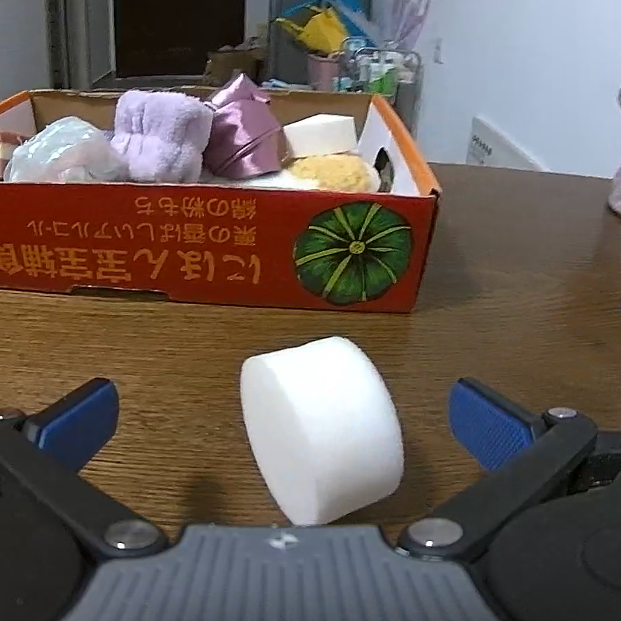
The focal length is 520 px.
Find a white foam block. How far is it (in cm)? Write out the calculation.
Position in the image: (317, 136)
Edges: (285, 139), (356, 130)
Size in pixels = sqrt((356 - 285)^2 + (139 - 130)^2) = 72 px
Actual size ≈ 4.4 cm
Depth = focal length * actual size / size in pixels = 520 * 4.4 / 72 = 31.8 cm
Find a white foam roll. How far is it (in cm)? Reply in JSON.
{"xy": [317, 406], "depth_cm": 14.0}
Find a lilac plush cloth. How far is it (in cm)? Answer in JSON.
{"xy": [162, 129], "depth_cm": 26.9}
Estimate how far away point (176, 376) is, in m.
0.227
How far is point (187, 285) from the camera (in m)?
0.268
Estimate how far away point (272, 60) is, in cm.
286.8
